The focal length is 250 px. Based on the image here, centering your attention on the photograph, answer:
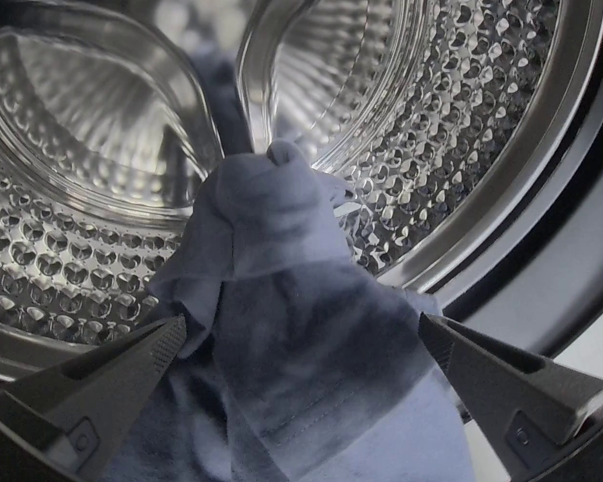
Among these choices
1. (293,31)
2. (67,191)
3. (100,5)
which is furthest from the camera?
(67,191)

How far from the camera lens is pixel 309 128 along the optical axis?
11.07 inches

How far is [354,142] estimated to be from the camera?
0.304 m

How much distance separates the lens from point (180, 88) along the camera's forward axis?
17.8 centimetres

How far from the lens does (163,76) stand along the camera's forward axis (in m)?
0.164

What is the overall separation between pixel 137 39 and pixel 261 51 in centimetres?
10.6

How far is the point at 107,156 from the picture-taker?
0.210 meters

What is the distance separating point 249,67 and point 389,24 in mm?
182

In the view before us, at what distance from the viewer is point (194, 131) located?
22.1 cm

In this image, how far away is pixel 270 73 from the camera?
19.9 cm

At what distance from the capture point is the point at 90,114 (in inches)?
6.77

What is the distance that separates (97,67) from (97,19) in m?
0.043

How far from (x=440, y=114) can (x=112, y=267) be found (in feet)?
1.260

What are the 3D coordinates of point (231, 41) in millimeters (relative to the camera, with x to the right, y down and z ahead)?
(-59, -161, 158)

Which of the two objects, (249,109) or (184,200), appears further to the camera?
(184,200)

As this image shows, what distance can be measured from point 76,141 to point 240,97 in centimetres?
17.8

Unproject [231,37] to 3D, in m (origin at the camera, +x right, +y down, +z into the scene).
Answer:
(-0.058, -0.163, 0.155)

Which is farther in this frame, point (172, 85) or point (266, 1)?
point (172, 85)

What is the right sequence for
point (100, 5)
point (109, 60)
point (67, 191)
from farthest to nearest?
point (67, 191), point (109, 60), point (100, 5)

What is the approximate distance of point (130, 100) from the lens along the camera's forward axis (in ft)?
0.579

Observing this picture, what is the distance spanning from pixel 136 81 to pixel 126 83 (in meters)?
0.011

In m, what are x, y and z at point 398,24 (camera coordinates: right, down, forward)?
(0.117, -0.246, 0.209)

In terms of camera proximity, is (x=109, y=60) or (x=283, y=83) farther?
(x=283, y=83)
